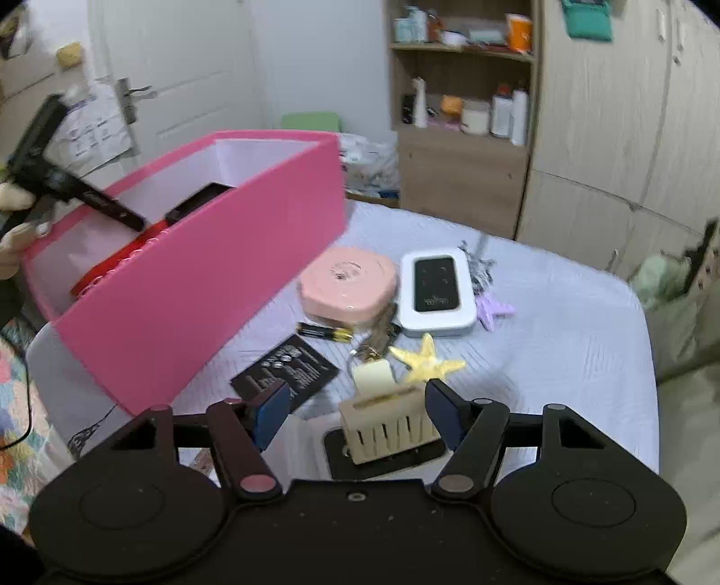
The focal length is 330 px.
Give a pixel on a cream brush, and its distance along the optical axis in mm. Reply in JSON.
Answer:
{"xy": [389, 425], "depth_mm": 162}

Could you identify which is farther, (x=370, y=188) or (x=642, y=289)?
(x=370, y=188)

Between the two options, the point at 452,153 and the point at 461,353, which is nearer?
the point at 461,353

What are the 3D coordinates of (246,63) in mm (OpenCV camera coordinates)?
(-546, -1246, 1251)

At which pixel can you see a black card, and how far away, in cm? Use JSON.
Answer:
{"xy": [285, 371], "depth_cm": 22.5}

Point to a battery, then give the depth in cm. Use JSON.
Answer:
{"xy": [326, 332], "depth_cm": 24.8}

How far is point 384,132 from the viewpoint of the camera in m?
1.371

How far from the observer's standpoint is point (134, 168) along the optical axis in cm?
100.3

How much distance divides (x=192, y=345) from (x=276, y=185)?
0.131 meters

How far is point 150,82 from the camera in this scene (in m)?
0.885

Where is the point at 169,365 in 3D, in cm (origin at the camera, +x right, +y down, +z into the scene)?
(-12.6, 3.5, 20.0)

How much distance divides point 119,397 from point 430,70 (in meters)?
1.342

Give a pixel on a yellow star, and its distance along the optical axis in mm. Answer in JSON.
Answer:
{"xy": [428, 360], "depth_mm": 221}

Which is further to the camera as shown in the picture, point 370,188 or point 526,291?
point 370,188

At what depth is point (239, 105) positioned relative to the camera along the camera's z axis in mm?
1341

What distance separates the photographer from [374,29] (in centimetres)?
101.1

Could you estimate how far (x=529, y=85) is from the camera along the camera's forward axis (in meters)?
0.816

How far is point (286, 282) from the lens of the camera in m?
0.292

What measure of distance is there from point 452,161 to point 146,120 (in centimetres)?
117.2

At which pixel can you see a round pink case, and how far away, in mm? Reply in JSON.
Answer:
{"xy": [348, 283], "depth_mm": 254}

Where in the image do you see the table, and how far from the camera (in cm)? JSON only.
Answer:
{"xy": [562, 324], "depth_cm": 24.3}

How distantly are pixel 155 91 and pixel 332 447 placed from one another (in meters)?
1.453

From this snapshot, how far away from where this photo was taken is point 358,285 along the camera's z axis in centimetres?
25.2
